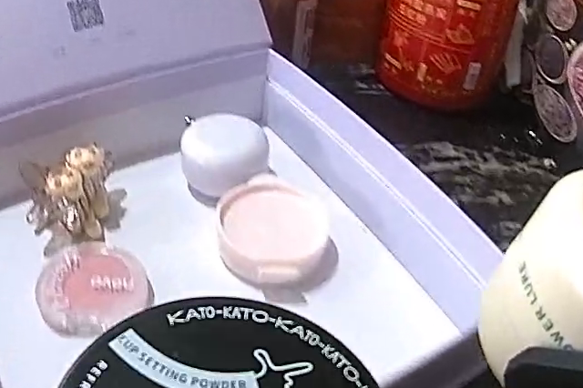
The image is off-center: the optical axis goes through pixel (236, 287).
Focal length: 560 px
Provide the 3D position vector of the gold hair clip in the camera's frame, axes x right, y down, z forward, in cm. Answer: [-7.5, -3.2, 27.2]
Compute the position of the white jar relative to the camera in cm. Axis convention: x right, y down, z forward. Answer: [0.2, -6.2, 29.8]
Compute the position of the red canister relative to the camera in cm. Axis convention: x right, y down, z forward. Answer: [16.1, -17.6, 33.3]
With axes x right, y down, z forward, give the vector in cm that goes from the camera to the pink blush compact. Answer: [-6.0, 1.5, 26.2]
